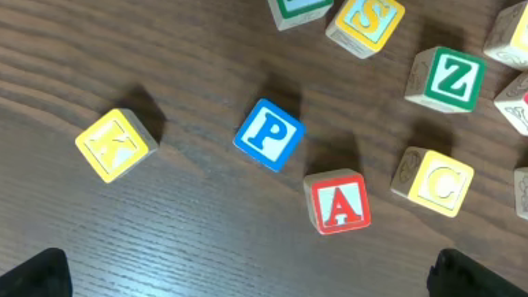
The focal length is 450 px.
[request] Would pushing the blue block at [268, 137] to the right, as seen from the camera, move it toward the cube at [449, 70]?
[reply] Yes.
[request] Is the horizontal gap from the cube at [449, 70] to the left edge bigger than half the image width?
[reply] Yes.
